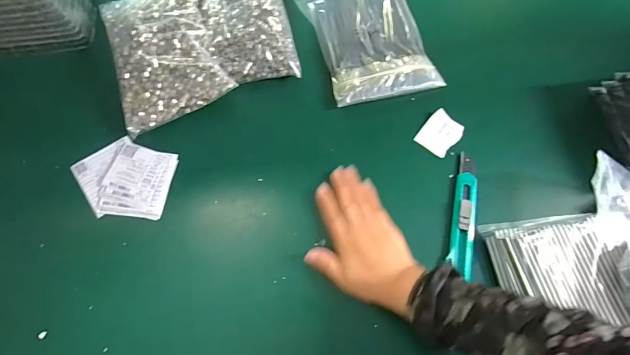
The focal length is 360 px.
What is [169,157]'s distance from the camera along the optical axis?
0.455m

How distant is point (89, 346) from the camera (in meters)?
0.379

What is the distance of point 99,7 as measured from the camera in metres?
0.517

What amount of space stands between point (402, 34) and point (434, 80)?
0.298 feet

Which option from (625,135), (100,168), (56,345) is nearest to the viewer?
(56,345)

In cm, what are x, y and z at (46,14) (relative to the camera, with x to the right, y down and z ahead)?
(-35.4, -21.5, 44.9)

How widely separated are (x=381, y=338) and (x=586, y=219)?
27.7 centimetres

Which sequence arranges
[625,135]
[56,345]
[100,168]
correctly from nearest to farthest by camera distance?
[56,345], [100,168], [625,135]

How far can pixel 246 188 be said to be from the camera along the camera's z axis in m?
0.456

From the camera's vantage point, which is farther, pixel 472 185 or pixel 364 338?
pixel 472 185

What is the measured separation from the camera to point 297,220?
1.453 ft

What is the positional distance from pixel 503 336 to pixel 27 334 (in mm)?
472

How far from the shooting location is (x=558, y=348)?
28.0 centimetres

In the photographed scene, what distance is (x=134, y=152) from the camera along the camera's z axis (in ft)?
1.484

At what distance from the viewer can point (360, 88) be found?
1.598ft

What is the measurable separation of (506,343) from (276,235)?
0.254 m

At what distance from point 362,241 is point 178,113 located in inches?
11.24

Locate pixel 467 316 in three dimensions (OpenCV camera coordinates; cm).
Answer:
(13.5, 12.2, 32.5)

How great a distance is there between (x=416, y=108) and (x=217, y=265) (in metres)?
0.337

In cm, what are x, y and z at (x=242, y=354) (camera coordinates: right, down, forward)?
(-8.2, 19.9, 40.6)

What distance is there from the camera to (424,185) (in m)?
0.470

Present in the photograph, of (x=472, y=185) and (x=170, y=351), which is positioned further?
(x=472, y=185)
